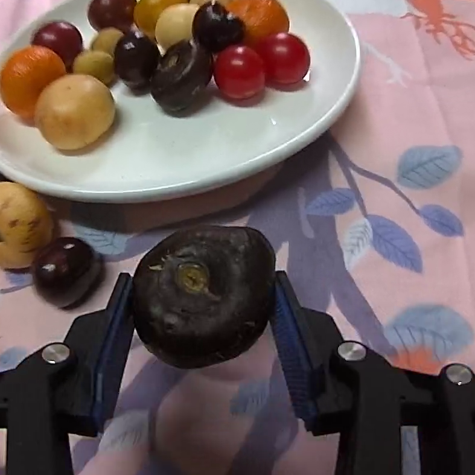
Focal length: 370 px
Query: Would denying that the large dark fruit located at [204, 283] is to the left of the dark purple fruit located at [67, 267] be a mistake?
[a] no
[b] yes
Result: [a] no
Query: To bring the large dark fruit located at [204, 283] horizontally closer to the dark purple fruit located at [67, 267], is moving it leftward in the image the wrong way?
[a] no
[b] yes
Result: [a] no
